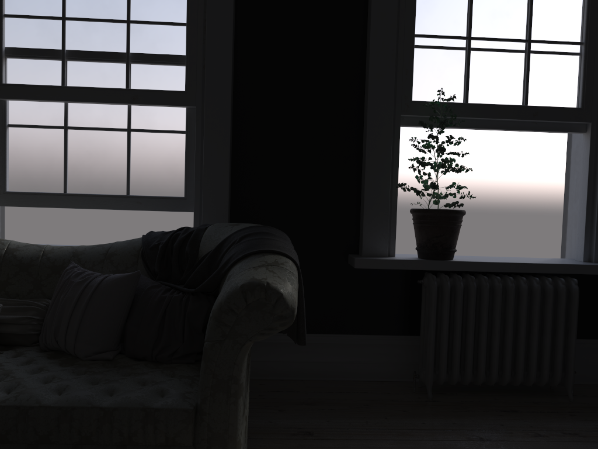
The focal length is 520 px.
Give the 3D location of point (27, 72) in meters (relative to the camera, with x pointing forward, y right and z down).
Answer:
(3.48, -1.83, -1.09)

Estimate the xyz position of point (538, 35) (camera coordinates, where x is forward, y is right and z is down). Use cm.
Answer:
(364, 168, -140)

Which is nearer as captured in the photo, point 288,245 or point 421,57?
point 288,245

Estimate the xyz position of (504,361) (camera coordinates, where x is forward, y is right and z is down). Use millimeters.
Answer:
(3457, 1374, 841)

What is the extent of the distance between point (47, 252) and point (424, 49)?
2.80m

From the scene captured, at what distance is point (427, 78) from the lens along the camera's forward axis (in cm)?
361

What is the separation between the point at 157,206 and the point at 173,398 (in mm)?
1770

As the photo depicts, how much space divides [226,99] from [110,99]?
0.78 meters

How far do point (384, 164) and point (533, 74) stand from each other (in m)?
1.24

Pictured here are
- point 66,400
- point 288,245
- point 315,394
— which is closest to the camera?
point 66,400

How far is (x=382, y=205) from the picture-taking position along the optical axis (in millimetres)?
3591

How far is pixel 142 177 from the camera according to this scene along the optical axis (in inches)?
142

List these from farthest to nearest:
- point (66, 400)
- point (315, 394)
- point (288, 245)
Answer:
point (315, 394) → point (288, 245) → point (66, 400)

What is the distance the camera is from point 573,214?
13.1 feet

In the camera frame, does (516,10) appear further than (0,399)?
Yes

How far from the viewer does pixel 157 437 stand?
205cm

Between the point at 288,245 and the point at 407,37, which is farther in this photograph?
the point at 407,37

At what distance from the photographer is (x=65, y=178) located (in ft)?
11.7

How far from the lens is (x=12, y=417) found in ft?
6.67

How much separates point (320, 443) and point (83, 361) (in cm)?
127

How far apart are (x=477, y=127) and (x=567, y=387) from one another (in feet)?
6.17

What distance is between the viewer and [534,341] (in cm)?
344

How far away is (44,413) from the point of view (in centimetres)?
204
